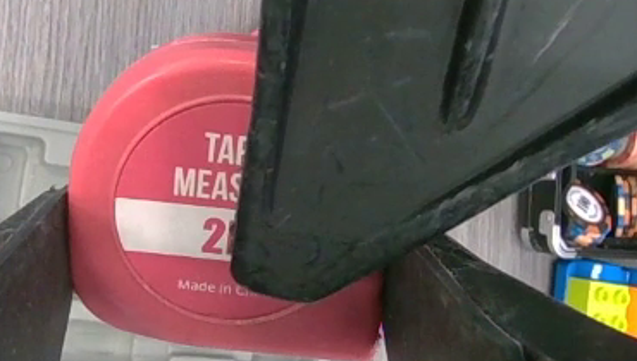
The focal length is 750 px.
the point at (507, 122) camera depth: 9.0 centimetres
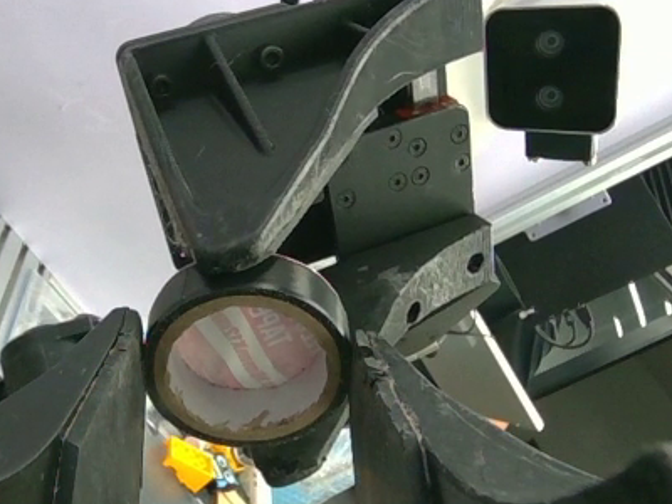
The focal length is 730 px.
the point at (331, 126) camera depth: 16.2 centimetres
